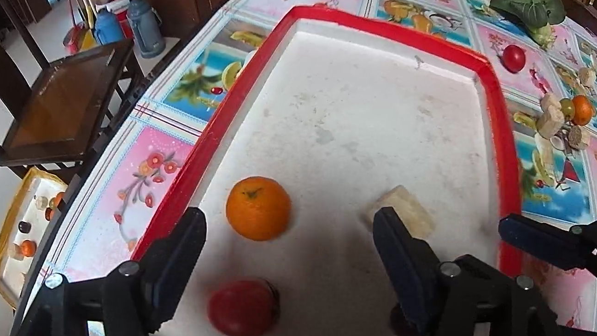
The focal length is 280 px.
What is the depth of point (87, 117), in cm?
54.0
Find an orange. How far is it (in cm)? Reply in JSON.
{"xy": [258, 209], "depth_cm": 13.5}
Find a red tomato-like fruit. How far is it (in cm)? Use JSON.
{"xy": [242, 309], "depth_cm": 10.5}
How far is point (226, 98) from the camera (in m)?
0.178
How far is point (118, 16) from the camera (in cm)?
126.2
